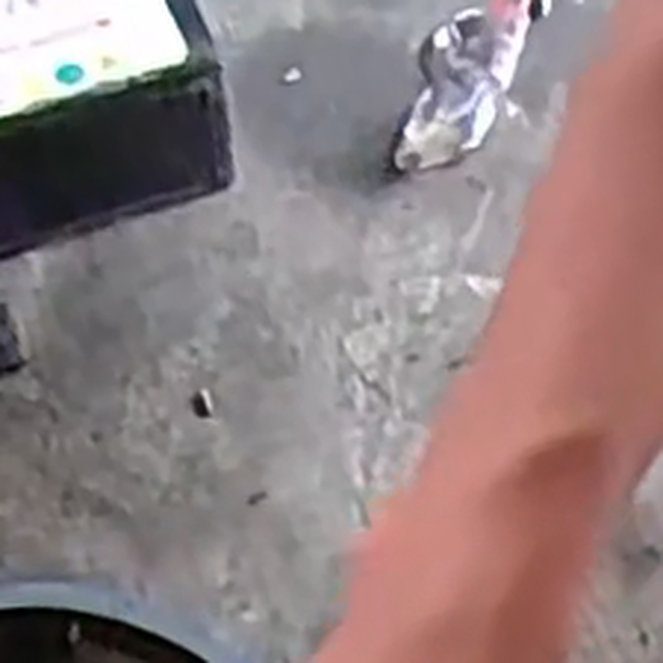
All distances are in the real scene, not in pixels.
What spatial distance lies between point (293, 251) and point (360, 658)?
23.7 cm

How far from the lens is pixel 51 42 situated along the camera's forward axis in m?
0.518

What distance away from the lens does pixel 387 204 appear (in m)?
0.562

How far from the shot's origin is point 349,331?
1.755 ft

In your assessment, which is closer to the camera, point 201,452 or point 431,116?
point 201,452

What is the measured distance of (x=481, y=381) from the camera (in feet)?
1.122

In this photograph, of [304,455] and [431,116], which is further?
[431,116]

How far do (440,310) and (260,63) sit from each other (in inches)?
4.83

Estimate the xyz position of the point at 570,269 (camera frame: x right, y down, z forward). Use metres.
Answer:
(0.049, -0.013, 0.338)

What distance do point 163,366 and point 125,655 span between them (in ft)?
0.431

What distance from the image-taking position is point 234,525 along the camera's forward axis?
49.9cm

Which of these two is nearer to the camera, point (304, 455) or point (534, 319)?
point (534, 319)

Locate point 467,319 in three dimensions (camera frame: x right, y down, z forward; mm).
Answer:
(44, -4, 534)

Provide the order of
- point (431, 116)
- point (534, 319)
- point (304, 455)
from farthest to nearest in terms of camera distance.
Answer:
point (431, 116) → point (304, 455) → point (534, 319)

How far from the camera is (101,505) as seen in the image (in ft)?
1.656

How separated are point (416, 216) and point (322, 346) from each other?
0.198 ft

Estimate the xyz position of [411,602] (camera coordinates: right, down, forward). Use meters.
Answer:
(0.016, 0.054, 0.333)

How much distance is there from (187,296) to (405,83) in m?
0.117

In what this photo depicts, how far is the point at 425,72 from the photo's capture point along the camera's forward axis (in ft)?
1.933

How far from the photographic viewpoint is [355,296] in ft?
1.773

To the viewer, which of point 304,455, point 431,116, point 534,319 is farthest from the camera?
point 431,116

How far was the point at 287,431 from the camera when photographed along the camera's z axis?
51.7cm
